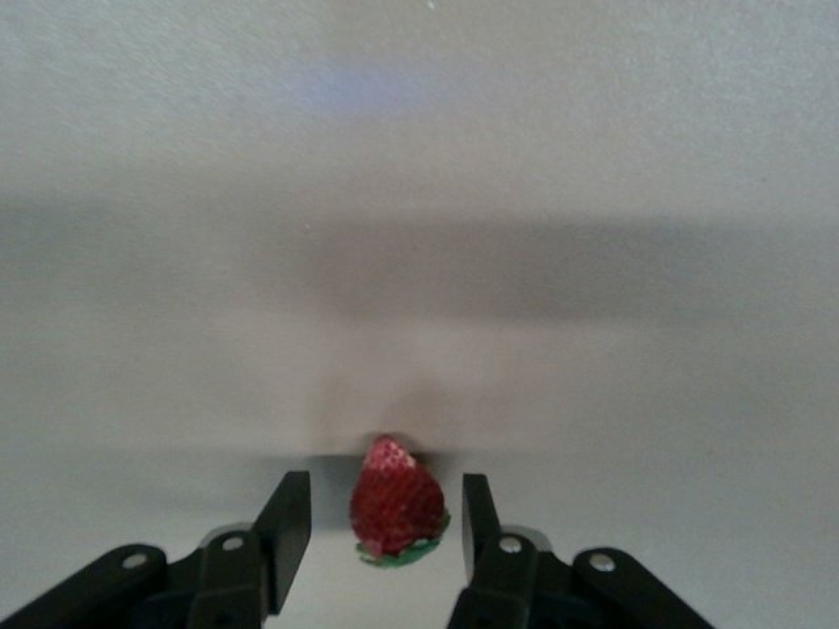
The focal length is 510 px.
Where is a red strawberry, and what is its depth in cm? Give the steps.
Pixel: (397, 510)
Endpoints: (369, 450), (412, 542)
Size in pixels = √((412 - 369)² + (542 - 450)²) = 102 px
True size ≈ 3.0 cm
Depth = focal length · true size / size in pixels = 510 · 3.0 / 102 = 15.0 cm
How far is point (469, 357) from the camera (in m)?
0.155
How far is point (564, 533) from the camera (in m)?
0.177
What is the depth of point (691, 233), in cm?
14.7
